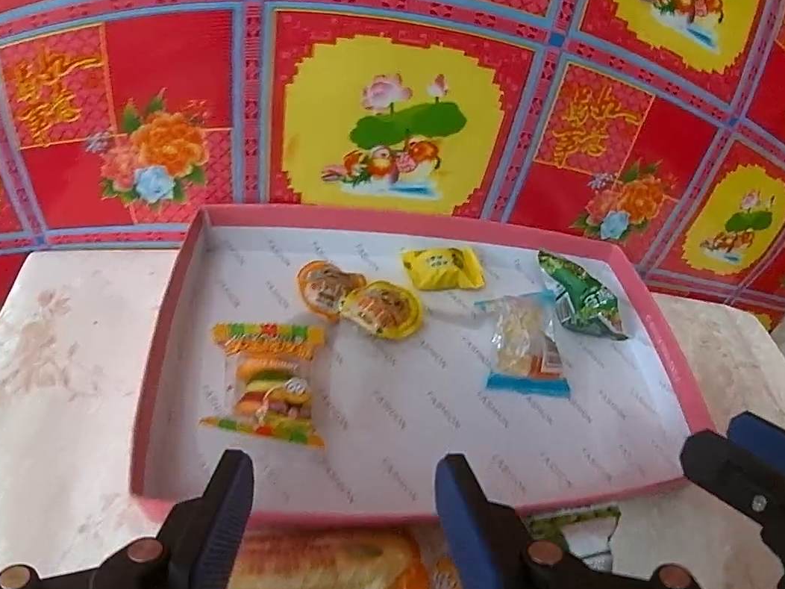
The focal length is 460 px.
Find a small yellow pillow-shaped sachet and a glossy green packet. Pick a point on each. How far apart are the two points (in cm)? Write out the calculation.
Small yellow pillow-shaped sachet: pixel (440, 269), depth ≈ 25.4 cm
Glossy green packet: pixel (584, 298), depth ≈ 24.1 cm
Offset across the image ≈ 8.8 cm
Depth offset = 25.4 - 24.1 = 1.3 cm
Distance = √(offset across the image² + depth offset²) = √(8.8² + 1.3²) = 8.9 cm
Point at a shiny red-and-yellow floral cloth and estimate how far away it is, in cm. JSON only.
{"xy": [398, 134], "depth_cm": 22.1}
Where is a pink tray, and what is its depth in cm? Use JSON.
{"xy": [670, 358], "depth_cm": 22.4}
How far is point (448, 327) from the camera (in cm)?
24.7
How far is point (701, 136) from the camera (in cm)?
20.2
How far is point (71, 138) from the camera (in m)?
0.20
